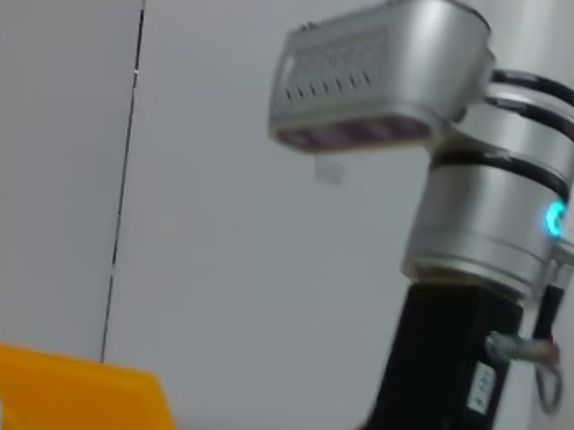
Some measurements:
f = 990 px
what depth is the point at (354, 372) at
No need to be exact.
91 centimetres
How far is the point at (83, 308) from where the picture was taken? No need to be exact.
91 centimetres
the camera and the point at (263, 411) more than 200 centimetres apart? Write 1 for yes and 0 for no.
0
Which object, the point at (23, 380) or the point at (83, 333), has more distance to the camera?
the point at (83, 333)
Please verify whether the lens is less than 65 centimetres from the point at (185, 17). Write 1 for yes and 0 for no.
0
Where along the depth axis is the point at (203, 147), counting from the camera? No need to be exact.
94 centimetres
